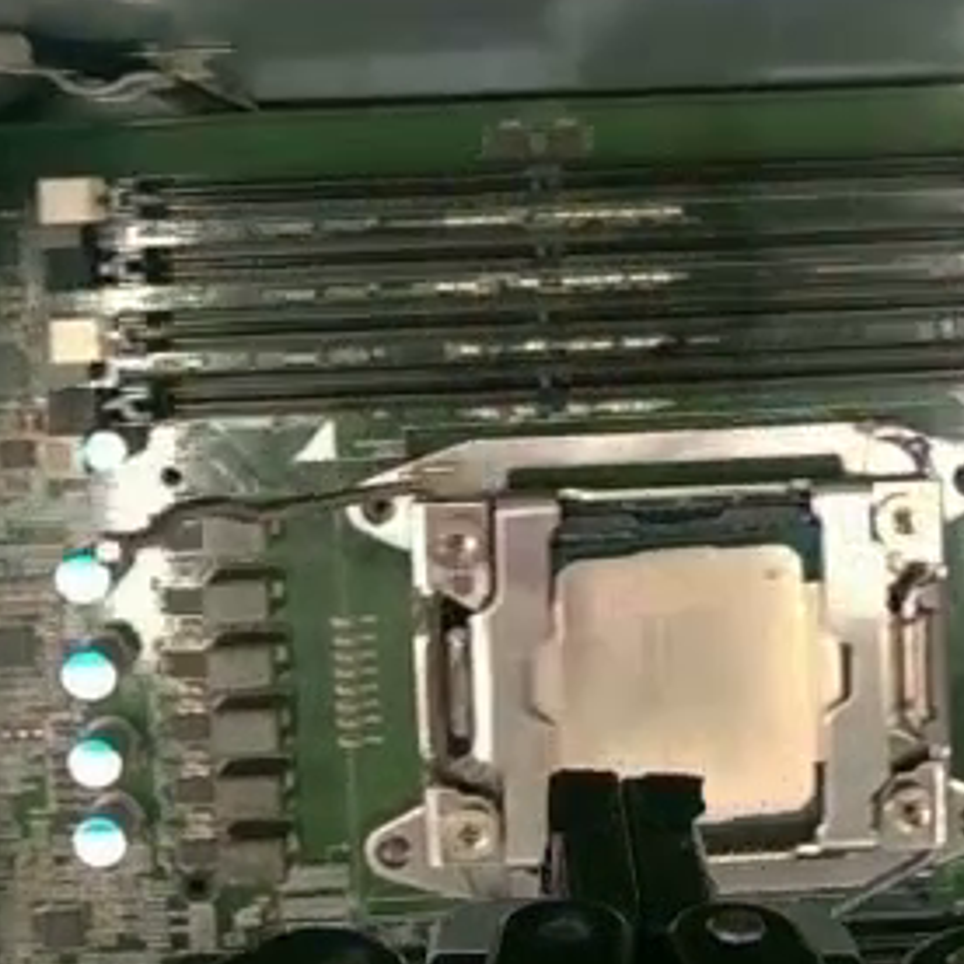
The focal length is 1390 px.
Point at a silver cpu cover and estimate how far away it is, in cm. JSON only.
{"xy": [759, 665], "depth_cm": 21.4}
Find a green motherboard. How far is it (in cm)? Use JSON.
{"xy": [61, 406], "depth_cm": 21.1}
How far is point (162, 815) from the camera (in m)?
0.22
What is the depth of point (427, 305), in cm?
21.7
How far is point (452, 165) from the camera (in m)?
0.22
